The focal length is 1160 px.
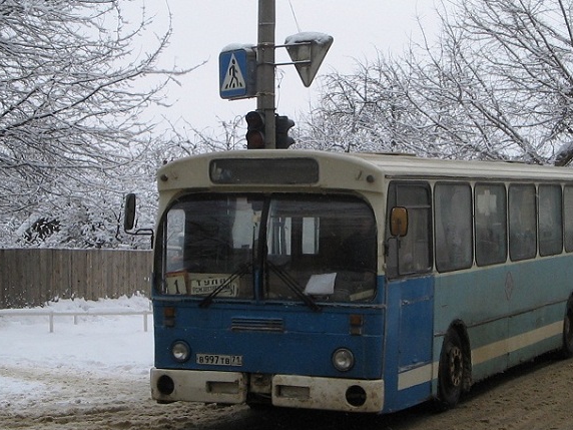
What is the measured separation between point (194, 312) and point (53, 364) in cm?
603

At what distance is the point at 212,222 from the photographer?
36.7 ft

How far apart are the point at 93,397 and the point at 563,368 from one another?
6614 millimetres

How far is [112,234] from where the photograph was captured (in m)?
38.1

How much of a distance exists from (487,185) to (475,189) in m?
0.50

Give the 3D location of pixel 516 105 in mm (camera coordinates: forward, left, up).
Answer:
(37736, -7498, 3566)

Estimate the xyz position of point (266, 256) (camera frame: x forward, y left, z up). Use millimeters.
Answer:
(10892, 182, -384)

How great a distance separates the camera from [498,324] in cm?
1386

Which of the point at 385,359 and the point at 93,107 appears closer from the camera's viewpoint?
the point at 385,359

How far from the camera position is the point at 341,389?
10.5 metres

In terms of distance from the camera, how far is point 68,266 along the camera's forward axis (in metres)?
26.9

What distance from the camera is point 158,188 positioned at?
1155 centimetres

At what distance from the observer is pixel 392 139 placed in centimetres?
3817

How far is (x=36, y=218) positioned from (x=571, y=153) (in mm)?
17220

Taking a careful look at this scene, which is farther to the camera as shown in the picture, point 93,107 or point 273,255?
point 93,107

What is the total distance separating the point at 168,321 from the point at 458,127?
1068 inches

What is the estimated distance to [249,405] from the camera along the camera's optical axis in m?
11.8

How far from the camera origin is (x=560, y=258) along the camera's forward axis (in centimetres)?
1660

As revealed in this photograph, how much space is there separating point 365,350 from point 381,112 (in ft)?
97.3

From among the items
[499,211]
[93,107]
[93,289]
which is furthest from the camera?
[93,289]

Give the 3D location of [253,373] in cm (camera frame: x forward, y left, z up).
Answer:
(1087, 30, -148)

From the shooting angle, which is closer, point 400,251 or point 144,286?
point 400,251

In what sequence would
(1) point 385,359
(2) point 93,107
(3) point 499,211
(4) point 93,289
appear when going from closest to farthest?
(1) point 385,359 → (3) point 499,211 → (2) point 93,107 → (4) point 93,289
